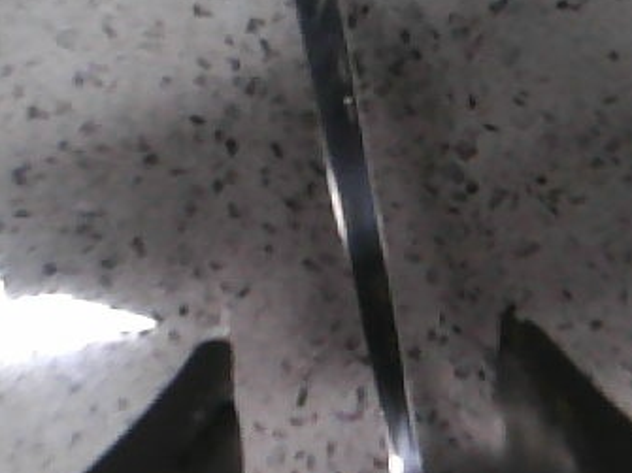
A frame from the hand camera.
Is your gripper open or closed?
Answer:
Open
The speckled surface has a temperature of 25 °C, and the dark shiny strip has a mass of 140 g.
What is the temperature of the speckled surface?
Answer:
25 °C
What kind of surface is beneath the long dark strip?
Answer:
A grey surface with dark speckles
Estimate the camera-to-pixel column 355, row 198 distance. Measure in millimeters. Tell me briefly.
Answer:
Depth: 148mm.
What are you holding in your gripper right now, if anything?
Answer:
You don't appear to be holding anything.
